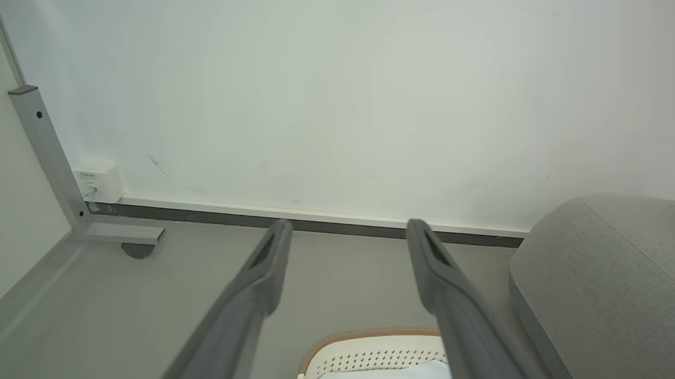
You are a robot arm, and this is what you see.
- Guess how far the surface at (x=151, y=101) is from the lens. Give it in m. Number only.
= 0.644
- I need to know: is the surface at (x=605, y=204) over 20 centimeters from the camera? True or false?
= true
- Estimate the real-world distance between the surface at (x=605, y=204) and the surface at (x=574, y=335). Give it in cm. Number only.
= 24.4
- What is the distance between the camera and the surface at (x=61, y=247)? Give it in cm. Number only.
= 59.6
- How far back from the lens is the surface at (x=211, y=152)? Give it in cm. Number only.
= 71.0
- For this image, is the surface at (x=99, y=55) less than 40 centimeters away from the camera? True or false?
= false
